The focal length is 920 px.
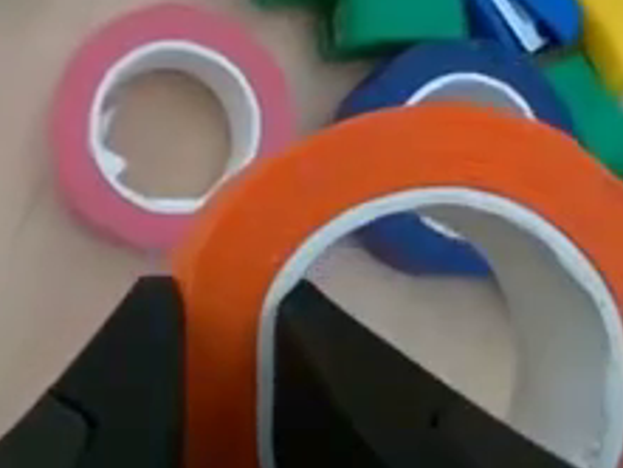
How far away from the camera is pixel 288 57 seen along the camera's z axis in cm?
25.4

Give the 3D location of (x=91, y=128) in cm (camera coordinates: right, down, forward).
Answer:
(-5.3, -2.5, 21.5)

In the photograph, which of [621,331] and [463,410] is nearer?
[463,410]

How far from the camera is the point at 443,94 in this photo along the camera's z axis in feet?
0.801

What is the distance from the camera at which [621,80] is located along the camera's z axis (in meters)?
0.261

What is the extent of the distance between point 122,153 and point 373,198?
0.142m

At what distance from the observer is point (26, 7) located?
23.3 cm

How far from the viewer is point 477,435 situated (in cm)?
7.3

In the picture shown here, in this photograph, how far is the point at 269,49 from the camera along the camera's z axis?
0.252 metres

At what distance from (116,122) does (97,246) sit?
0.110 ft

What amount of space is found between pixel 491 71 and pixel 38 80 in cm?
11.8

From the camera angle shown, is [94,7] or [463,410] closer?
[463,410]

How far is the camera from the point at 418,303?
0.858 ft

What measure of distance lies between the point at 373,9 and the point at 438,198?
138 mm

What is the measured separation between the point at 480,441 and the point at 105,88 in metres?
0.165

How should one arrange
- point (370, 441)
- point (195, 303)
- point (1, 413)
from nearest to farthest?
point (370, 441) → point (195, 303) → point (1, 413)

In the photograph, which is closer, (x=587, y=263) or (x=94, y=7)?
(x=587, y=263)

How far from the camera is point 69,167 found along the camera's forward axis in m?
0.214

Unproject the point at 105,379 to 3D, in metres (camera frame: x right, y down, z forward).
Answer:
(-0.017, 0.012, 0.076)

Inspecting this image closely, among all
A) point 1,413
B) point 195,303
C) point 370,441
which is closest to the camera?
point 370,441

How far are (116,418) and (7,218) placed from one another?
0.172 meters

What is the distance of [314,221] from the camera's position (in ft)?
0.350

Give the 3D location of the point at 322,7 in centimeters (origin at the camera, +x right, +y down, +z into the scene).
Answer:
(0.2, -6.3, 25.4)
